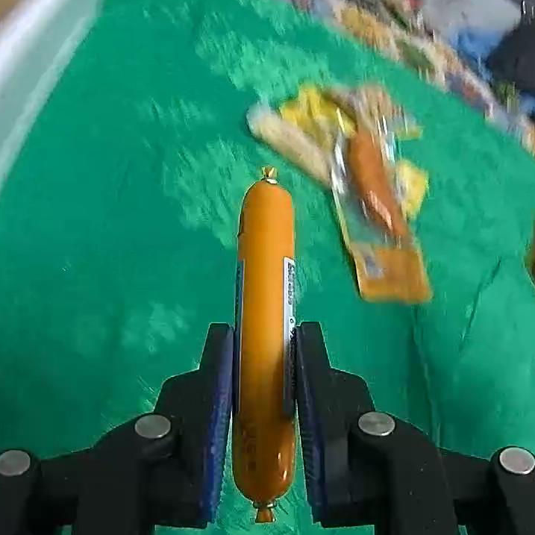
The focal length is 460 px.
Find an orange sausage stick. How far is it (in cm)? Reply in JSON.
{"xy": [262, 452], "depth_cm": 9.8}
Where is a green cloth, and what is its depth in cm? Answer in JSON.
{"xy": [100, 274], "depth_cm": 25.7}
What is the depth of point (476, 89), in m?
1.16
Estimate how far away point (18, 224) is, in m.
0.25
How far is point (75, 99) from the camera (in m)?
0.33
